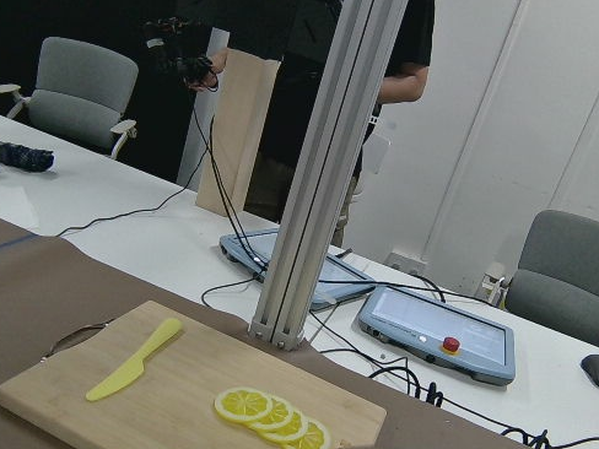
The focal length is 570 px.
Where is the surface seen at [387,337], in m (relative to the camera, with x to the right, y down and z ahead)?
(0.161, 0.209, 1.033)

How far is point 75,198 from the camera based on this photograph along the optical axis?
1291 millimetres

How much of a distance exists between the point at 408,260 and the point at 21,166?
5.823ft

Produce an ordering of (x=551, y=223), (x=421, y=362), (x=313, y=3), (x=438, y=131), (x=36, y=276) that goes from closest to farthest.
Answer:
(x=36, y=276) < (x=421, y=362) < (x=313, y=3) < (x=551, y=223) < (x=438, y=131)

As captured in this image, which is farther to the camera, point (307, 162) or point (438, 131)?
point (438, 131)

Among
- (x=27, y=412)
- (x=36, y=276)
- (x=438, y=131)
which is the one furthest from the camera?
(x=438, y=131)

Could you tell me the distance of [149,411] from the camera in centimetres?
54.3

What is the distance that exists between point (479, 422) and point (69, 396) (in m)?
0.623

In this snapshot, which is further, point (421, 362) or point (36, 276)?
point (421, 362)

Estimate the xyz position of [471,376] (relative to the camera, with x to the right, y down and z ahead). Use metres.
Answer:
(0.309, 0.272, 1.001)

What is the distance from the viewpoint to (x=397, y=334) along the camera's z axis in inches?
40.37

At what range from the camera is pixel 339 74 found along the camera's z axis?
2.048ft

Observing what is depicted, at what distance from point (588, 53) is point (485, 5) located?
449mm

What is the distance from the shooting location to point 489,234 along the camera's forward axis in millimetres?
2530

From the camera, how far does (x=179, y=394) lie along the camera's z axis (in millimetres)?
578

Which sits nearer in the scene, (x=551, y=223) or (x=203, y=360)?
(x=203, y=360)

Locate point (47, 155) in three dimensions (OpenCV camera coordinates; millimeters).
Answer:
(-596, -164, 1367)

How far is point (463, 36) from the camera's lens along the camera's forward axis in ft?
7.756

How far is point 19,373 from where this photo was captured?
57.1cm

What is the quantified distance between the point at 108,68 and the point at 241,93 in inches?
60.33

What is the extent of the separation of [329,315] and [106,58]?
2026 millimetres

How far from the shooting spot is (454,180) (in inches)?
98.81

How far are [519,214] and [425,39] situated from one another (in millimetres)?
1147
